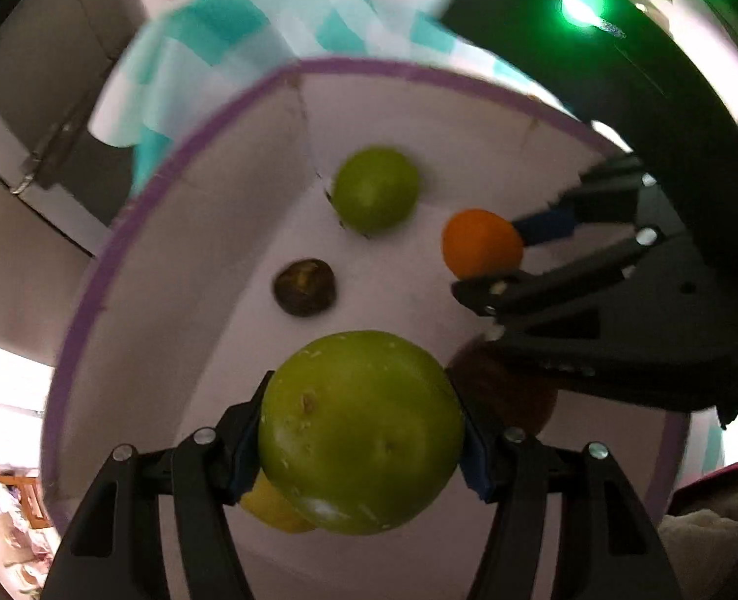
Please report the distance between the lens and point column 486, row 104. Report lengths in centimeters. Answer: 14.2cm from the camera.
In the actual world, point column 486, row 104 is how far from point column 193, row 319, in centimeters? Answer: My estimate is 22.5cm.
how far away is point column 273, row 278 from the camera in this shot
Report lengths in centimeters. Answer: The depth is 19.6cm.
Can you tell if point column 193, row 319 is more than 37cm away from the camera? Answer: No.
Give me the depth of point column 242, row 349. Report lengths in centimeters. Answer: 19.6cm from the camera.
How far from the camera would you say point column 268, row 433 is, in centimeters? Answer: It's 7.3cm away.
